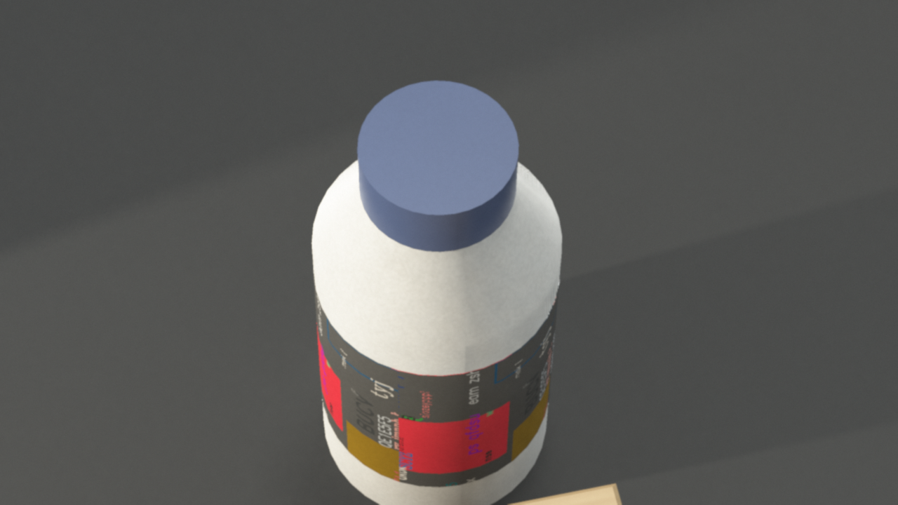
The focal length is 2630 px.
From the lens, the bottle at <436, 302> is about 19.6 in away.
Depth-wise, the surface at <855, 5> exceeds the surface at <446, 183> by 6.1 in.
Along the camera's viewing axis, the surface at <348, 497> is 22.4 in out.
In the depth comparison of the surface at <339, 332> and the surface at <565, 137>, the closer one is the surface at <339, 332>.
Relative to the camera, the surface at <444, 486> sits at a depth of 21.8 in.
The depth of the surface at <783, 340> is 23.3 in.
